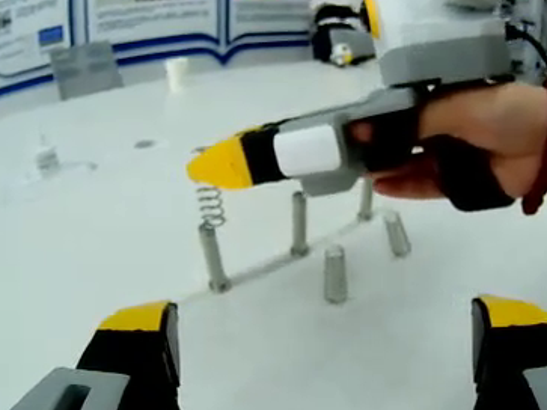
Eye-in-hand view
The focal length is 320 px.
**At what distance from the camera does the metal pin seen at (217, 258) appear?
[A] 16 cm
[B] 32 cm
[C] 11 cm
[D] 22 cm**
D

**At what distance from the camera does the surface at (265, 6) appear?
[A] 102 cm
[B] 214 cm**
B

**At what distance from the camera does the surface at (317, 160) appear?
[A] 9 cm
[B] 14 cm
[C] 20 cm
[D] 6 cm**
B

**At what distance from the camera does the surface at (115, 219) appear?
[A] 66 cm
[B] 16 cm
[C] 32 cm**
C

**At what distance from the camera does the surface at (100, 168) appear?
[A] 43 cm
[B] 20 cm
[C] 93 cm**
A

